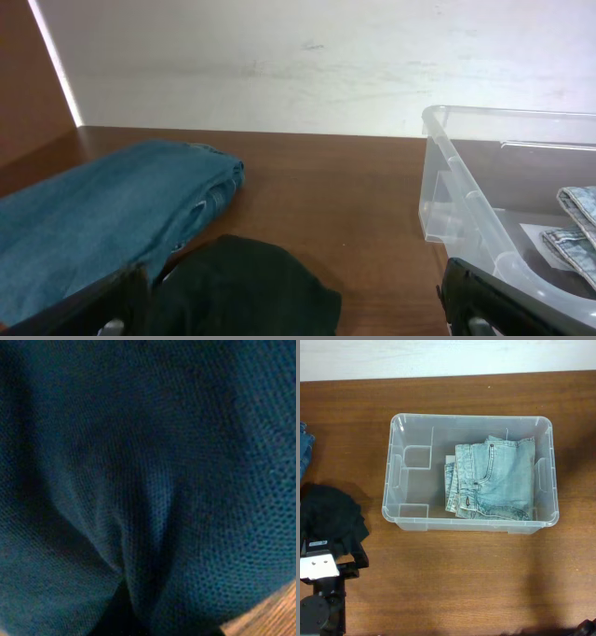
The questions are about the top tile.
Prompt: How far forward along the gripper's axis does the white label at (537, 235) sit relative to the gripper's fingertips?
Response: 0.212 meters

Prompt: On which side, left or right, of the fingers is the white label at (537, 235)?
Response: right

